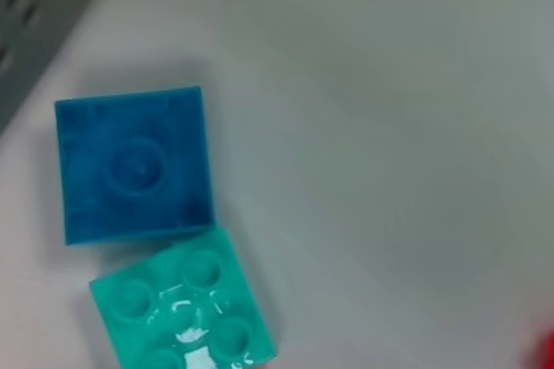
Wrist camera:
Which half of a mirrored copy of this photo contains the teal block at 182,317, right or left?
right
Suppose you tipped the photo onto its side so its top edge faced right. Which of the teal block at 182,317 or the blue block at 136,173 would sit nearer the right edge?
the blue block
For someone behind the camera facing the same way, is the blue block at 136,173 on their right-hand side?
no
